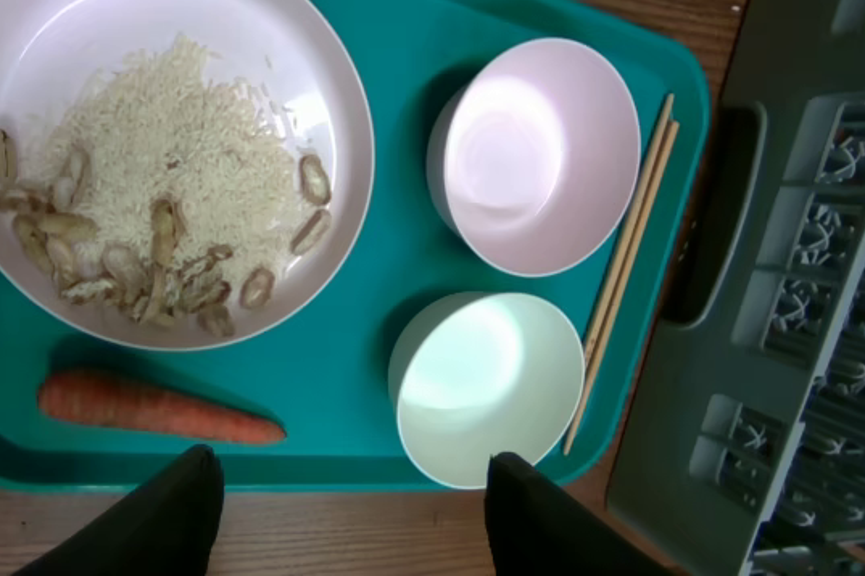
Euclidean distance, fingertips → the carrot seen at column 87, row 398 in centimeters? 19.7
Could you tell me the side and height adjustment to line the gripper up with the scrap-filled plate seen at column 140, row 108 in centimeters? Count left and down as positive. (9.8, -4.1)
Is the gripper to the left of the bowl seen at column 535, row 140 in the image? True or false? True.
In the wrist cam view, is the bowl seen at column 535, row 140 up or down from where the gripper points, and by how much in centimeters? Positive means down. -1.6
How far forward until the jaws are level with the scrap-filled plate in centimeters? 18.1
Would moving the gripper 52 cm in its pointing direction leave it still before the bowl seen at column 535, row 140? True or false? False.
